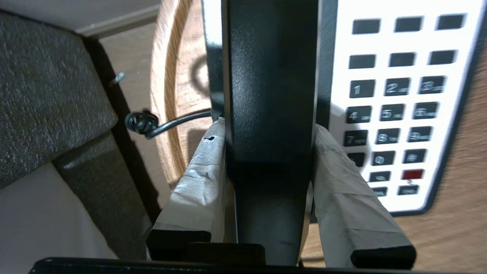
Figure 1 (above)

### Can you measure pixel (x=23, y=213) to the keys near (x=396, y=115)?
Around 0.514 meters.

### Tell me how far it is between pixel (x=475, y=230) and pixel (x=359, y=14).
Around 0.242 meters.

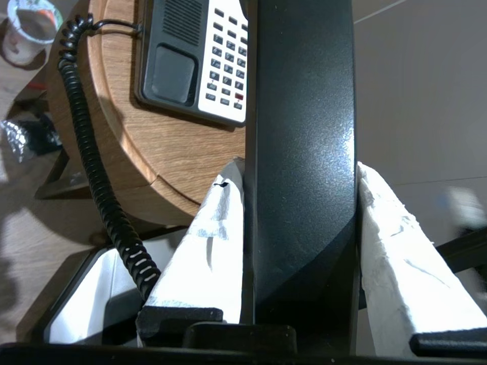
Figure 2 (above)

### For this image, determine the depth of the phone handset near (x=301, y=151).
Around 0.093 meters.

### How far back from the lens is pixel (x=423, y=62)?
Around 0.857 meters.

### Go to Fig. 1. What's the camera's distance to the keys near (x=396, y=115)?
Around 0.150 meters.

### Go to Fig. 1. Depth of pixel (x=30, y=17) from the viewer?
Around 0.473 meters.

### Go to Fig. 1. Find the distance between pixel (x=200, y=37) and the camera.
Around 0.169 meters.

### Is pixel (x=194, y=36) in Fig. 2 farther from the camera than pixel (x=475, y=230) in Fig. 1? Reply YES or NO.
YES.

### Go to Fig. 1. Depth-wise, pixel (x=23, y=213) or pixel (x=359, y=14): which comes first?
Pixel (x=359, y=14).

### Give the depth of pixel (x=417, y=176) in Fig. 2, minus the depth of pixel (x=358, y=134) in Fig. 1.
0.724 meters.

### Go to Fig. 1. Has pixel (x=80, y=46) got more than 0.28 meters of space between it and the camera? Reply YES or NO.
YES.

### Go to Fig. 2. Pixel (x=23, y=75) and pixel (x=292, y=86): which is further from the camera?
Pixel (x=23, y=75).

